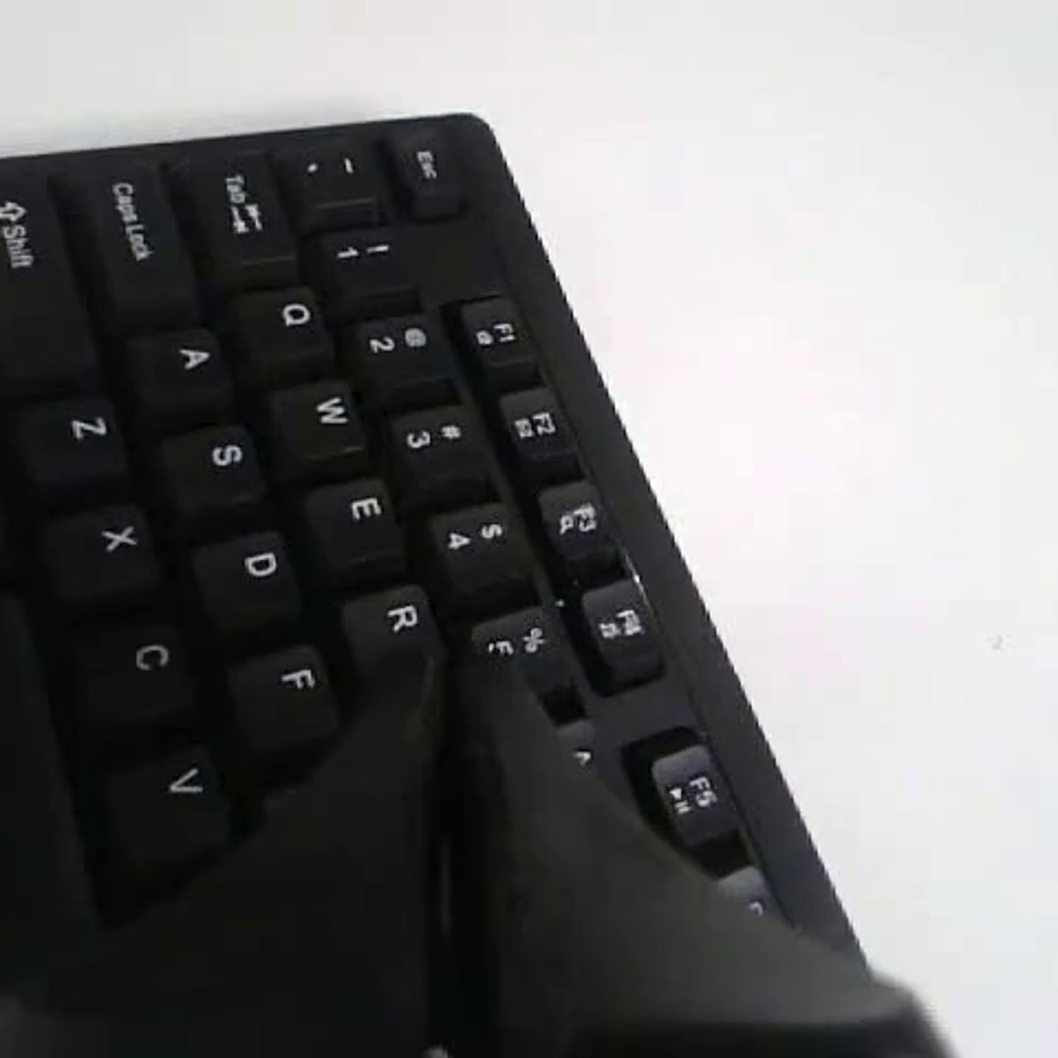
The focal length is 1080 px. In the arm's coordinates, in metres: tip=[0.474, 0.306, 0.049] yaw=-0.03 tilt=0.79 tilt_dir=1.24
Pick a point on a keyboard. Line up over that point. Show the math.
Keyboard: pixel (131, 446)
Spot straight below the gripper: (327, 834)
Offset right in the image: about -0.038 m
Offset up in the image: about 0.056 m
Image right, in the arm's axes = (cos(yaw), sin(yaw)) = (cos(-0.03), sin(-0.03)) = (1.000, -0.030)
Image up, in the arm's axes = (-sin(yaw), cos(yaw)) = (0.030, 1.000)
Move = offset right * image right + offset up * image up = -0.038 * (1.000, -0.030) + 0.056 * (0.030, 1.000) = (-0.036, 0.057) m
Target = tip + move = (0.474, 0.306) + (-0.036, 0.057) = (0.438, 0.363) m
Length of the move = sqrt((-0.036)^2 + 0.057^2) = 0.067 m
Lined up to begin with (within 0.02 m)? 0.067 >= 0.02, so no
